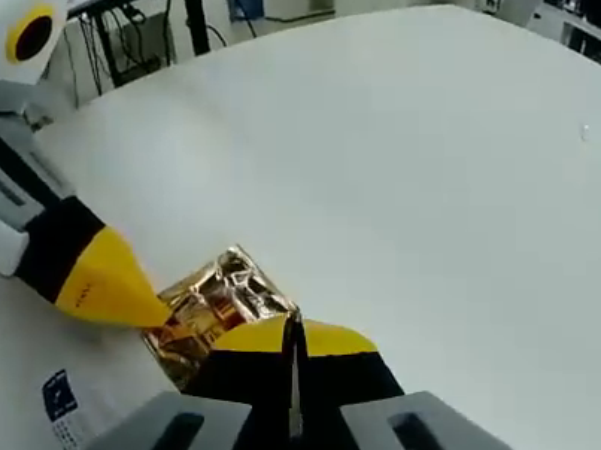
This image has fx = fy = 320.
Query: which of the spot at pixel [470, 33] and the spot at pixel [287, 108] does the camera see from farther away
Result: The spot at pixel [470, 33]
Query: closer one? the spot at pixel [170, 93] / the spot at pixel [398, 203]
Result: The spot at pixel [398, 203]
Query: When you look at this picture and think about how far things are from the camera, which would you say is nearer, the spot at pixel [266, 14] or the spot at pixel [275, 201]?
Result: The spot at pixel [275, 201]
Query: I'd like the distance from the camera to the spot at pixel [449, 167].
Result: 19.9cm
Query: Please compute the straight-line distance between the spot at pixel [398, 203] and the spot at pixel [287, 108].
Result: 13.8cm
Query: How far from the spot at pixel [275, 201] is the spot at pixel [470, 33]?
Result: 55.1cm
